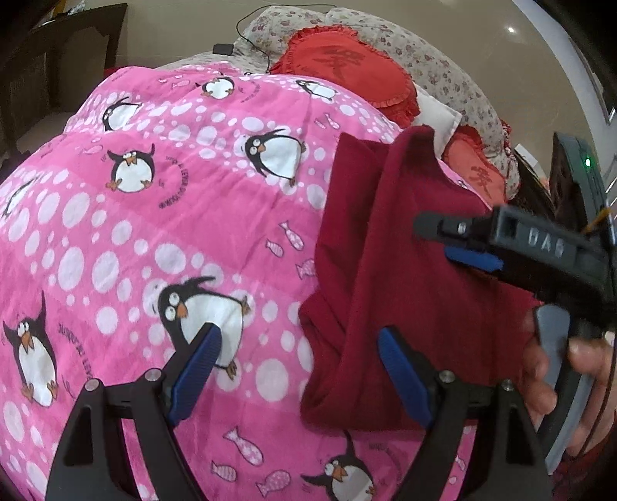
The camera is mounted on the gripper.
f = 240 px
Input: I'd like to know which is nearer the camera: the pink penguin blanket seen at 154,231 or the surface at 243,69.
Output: the pink penguin blanket seen at 154,231
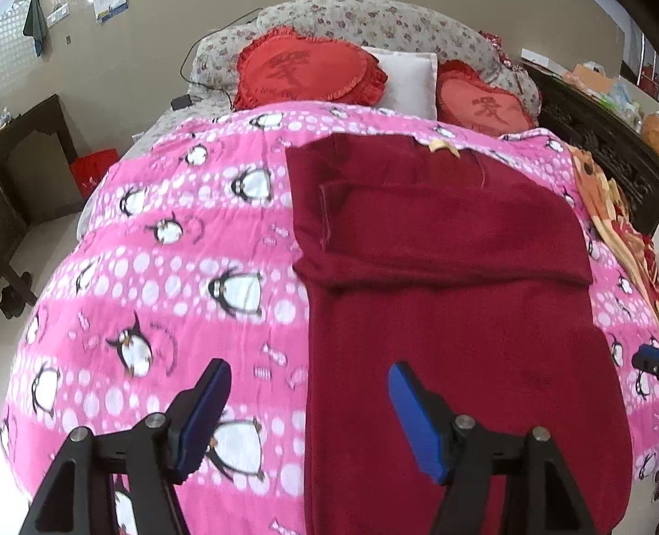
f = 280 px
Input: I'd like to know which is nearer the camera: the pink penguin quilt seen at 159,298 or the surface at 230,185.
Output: the pink penguin quilt seen at 159,298
